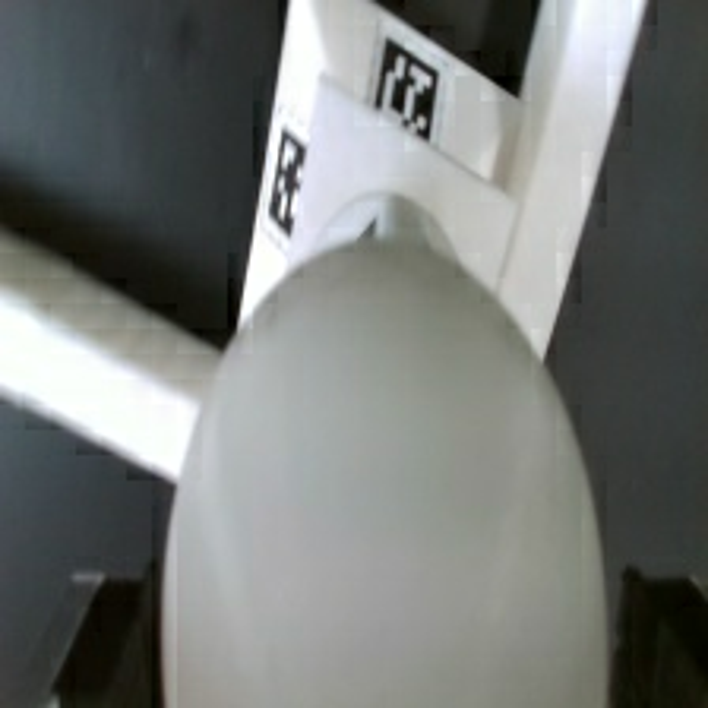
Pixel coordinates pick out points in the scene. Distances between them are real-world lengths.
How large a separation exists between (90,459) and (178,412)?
0.06 meters

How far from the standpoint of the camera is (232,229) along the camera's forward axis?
0.19 m

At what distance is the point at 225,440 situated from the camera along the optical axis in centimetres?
6.6

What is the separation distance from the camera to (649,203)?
0.646ft

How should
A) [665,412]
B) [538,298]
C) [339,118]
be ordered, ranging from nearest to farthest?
[339,118] < [538,298] < [665,412]

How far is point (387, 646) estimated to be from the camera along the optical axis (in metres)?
0.06

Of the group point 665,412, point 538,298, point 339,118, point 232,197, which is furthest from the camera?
point 665,412

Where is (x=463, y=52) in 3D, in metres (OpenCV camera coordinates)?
(0.038, -0.061, 0.184)

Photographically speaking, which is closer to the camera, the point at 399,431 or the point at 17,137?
the point at 399,431

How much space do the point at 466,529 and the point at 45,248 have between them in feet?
0.62

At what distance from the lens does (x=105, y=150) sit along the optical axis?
0.612 ft

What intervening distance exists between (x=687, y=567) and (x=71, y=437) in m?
0.28

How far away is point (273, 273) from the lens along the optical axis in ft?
0.61

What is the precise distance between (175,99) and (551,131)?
132mm

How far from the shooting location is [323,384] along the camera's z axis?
65 mm

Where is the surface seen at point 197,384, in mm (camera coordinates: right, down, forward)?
(-58, 7, 179)

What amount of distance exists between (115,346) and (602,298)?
0.610 feet

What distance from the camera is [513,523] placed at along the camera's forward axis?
0.07 m

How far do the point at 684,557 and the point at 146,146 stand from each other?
0.825 ft

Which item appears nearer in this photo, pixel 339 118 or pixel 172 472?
pixel 339 118

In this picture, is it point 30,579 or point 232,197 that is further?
point 30,579

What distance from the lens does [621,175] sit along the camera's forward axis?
0.637 ft

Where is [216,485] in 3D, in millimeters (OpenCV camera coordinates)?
(-19, 10, 66)
